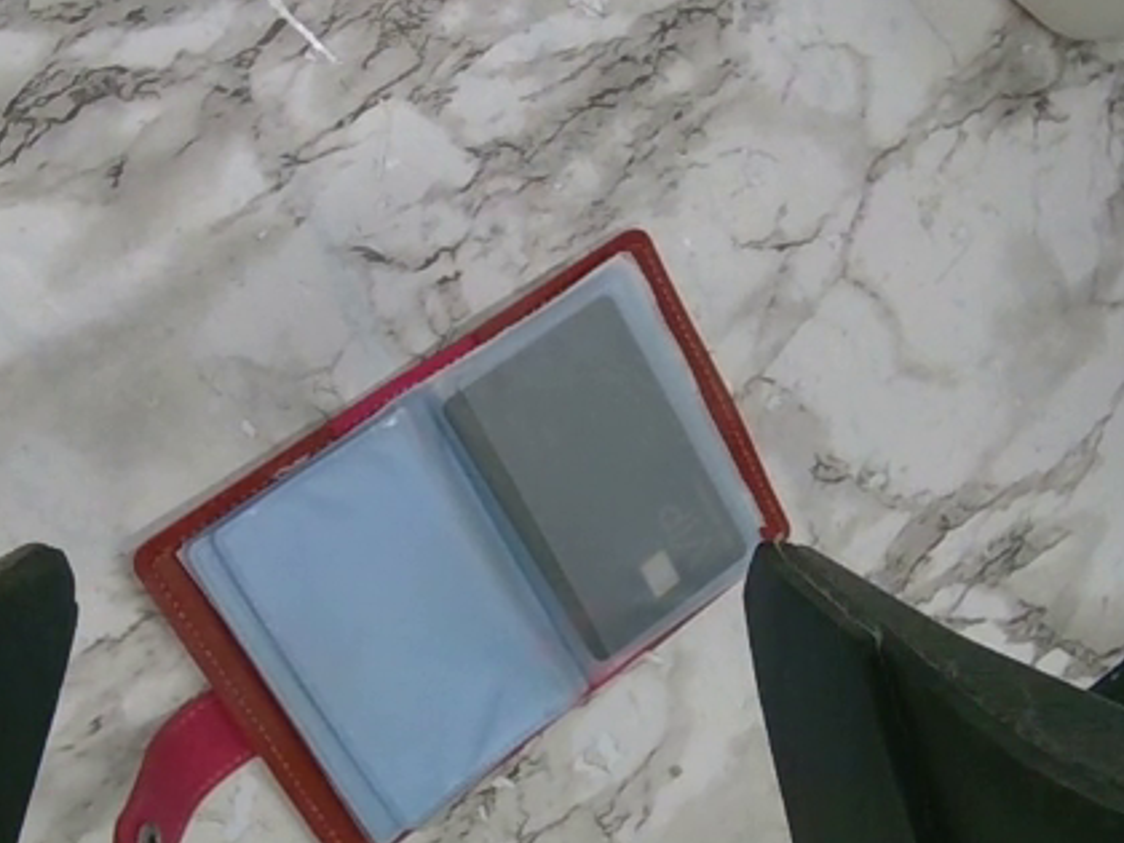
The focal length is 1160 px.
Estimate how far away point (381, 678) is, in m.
0.289
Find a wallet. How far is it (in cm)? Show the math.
Location: (448, 557)
Endpoints: (135, 783), (723, 386)
Span in pixels = √((723 − 135)² + (783 − 386)²) = 709 px
Real span ≈ 18.4 cm
Distance from the camera = focal length × real span / span in pixels = 1160 × 18.4 / 709 = 30.1 cm
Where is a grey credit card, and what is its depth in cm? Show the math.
Location: (566, 424)
Endpoints: (522, 348), (679, 603)
Span in pixels = √((679 − 522)² + (603 − 348)²) = 299 px
Real span ≈ 8.4 cm
Distance from the camera = focal length × real span / span in pixels = 1160 × 8.4 / 299 = 32.6 cm
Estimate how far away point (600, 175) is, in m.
0.311
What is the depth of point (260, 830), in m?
0.293
